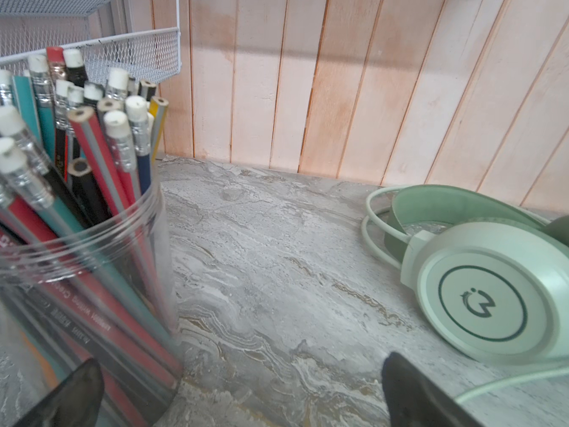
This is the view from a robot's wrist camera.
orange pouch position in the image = not in view
